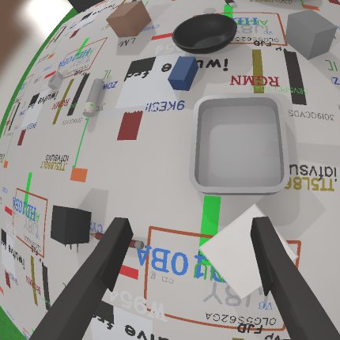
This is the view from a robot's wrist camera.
Query: The bowl at <205, 33> or the block at <239, 254>: which one is farther away from the camera?
Result: the bowl
Query: What's the camera's distance to the battery at <93, 98>? No need to be exact.
Result: 293 millimeters
Query: depth from camera for the tray at <239, 145>
No need to be exact.
Result: 199 millimeters
Query: If you stretched a string from the block at <239, 254> straight to the tray at <239, 145>, how long would it be? No need to be exact.
Result: 119 millimeters
Query: distance the battery at <93, 98> and the bowl at <205, 33>
No need to be exact.
Result: 218 millimeters
